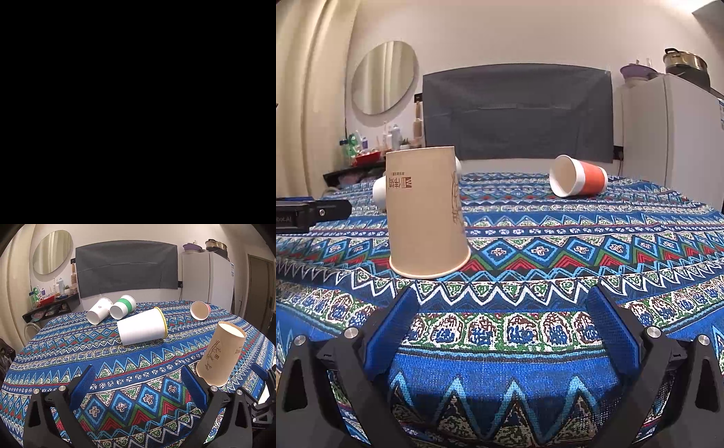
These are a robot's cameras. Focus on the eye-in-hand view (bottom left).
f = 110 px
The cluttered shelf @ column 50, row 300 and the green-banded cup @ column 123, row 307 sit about 36 inches from each other.
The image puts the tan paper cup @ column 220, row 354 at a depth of 4 inches.
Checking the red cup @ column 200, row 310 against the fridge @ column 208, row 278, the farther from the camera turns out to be the fridge.
